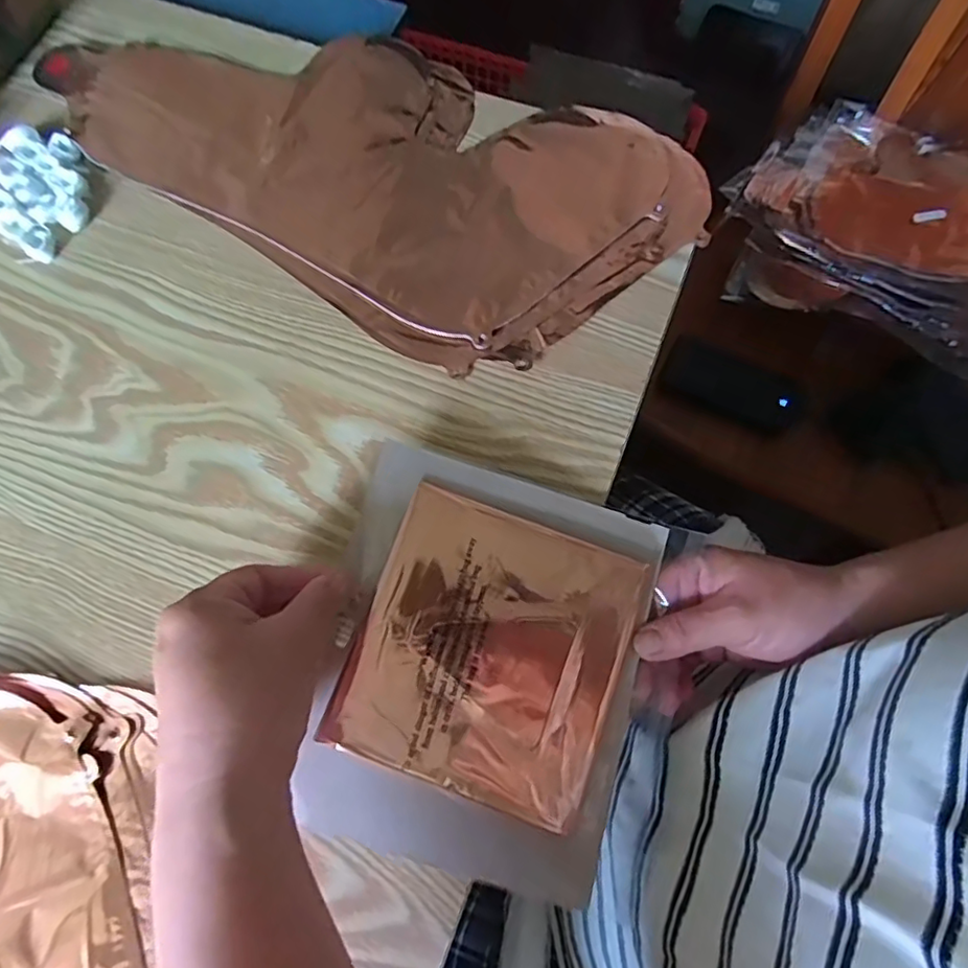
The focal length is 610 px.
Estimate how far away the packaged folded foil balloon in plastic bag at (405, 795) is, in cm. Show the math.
Edges: (539, 485), (440, 870)
Real size ≈ 20.3 cm
Size in pixels = sqrt((539 - 440)^2 + (870 - 485)^2) = 398 px
Depth = focal length * real size / size in pixels = 610 * 20.3 / 398 = 31.1 cm
